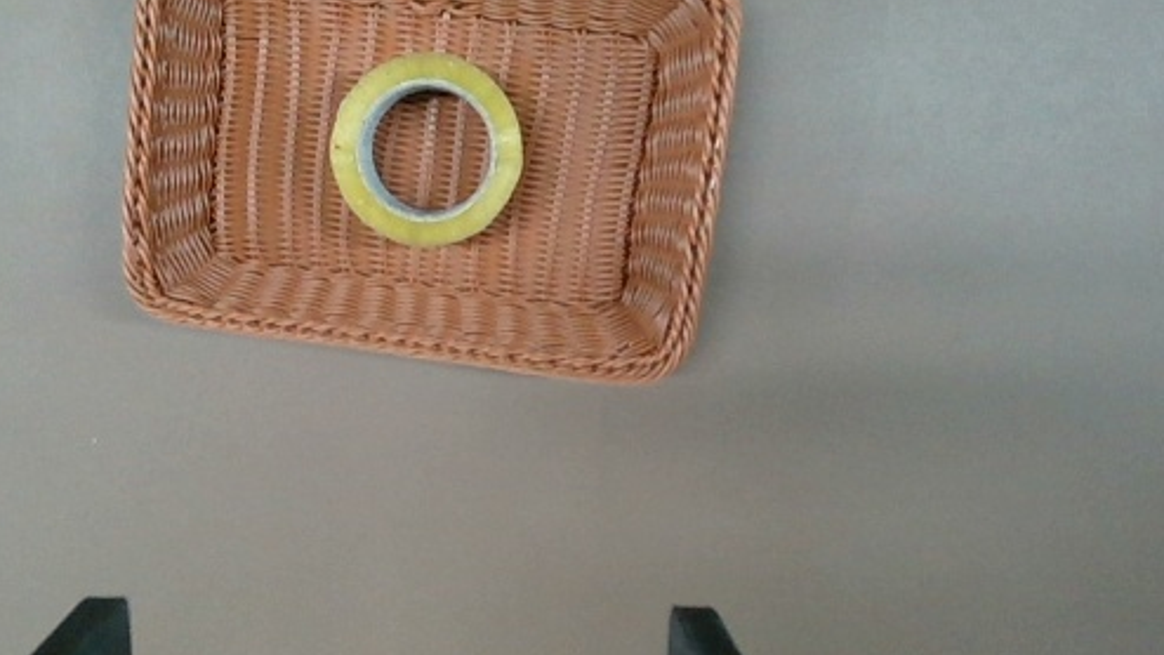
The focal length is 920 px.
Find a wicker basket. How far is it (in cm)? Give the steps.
Location: (272, 5)
Edge pixels: (132, 102), (720, 181)
Span in the image = sqrt((720 - 132)^2 + (181 - 102)^2) = 593 px
Actual span: about 34.6 cm
Depth = focal length * actual span / span in the image = 920 * 34.6 / 593 = 53.7 cm
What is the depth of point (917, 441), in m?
0.610
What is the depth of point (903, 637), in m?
0.632
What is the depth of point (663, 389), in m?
0.610
